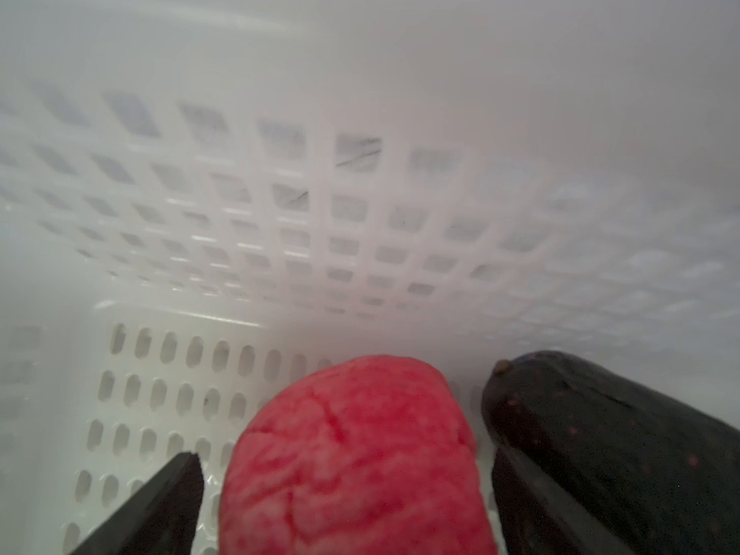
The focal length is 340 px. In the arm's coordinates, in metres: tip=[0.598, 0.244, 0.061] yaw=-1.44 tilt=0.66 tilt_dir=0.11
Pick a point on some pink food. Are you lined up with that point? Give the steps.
Pink food: pixel (353, 468)
Going straight down, the gripper lands at: (341, 466)
Error right in the picture ≈ 0.002 m
Error up in the picture ≈ 0.011 m
Picture right, in the arm's axes = (cos(yaw), sin(yaw)) = (cos(-1.44), sin(-1.44)) = (0.130, -0.991)
Picture up, in the arm's axes = (-sin(yaw), cos(yaw)) = (0.991, 0.130)
Move = error right × picture right + error up × picture up = 0.002 × (0.130, -0.991) + 0.011 × (0.991, 0.130) = (0.011, -0.001) m
Target = tip + move = (0.598, 0.244) + (0.011, -0.001) = (0.609, 0.243) m
Length of the move = √(0.011² + (-0.001)²) = 0.011 m
Lined up (within 0.02 m)? 0.011 < 0.02, so yes
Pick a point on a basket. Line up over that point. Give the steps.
Basket: pixel (232, 229)
Going straight down, the gripper lands at: (341, 466)
Error right in the picture ≈ -0.023 m
Error up in the picture ≈ 0.053 m
Picture right, in the arm's axes = (cos(yaw), sin(yaw)) = (cos(-1.44), sin(-1.44)) = (0.130, -0.991)
Picture up, in the arm's axes = (-sin(yaw), cos(yaw)) = (0.991, 0.130)
Move = error right × picture right + error up × picture up = -0.023 × (0.130, -0.991) + 0.053 × (0.991, 0.130) = (0.050, 0.030) m
Target = tip + move = (0.598, 0.244) + (0.050, 0.030) = (0.648, 0.274) m
Length of the move = √(0.050² + 0.030²) = 0.058 m
Lined up already (within 0.02 m)? 0.058 ≥ 0.02, so no
